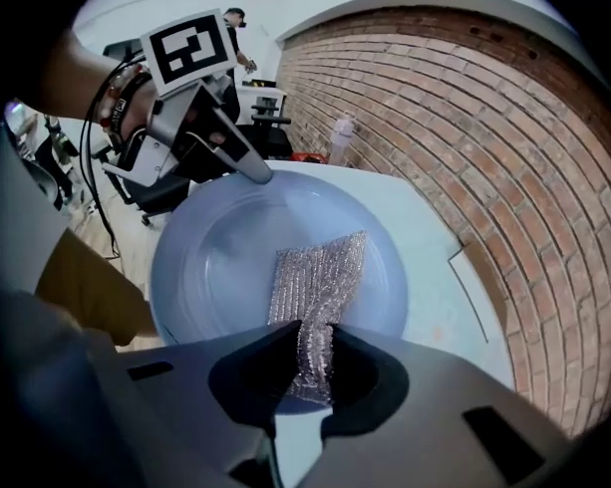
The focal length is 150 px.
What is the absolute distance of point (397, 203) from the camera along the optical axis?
1.057ft

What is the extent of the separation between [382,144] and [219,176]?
0.626 meters

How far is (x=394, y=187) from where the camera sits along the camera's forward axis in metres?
0.375

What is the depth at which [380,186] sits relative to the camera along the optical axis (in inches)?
13.56

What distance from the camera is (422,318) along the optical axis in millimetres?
165

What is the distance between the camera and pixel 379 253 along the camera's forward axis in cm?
17.7

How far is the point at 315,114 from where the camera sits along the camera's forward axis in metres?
0.854

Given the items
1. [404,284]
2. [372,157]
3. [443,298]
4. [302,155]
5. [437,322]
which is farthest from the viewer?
[302,155]

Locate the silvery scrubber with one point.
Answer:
[319,275]

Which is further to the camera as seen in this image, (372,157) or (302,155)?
(302,155)

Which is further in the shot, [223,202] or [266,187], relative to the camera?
[266,187]

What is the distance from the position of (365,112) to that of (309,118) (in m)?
0.579

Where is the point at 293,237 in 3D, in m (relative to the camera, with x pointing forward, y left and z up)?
(0.182, 0.015, 0.008)

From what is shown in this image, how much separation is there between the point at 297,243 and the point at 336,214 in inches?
2.95

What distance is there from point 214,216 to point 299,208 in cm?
10.6

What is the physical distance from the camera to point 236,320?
115 mm

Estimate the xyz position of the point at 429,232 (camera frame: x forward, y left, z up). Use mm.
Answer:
(296, -295, 29)

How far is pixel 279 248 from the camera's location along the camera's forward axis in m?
0.168
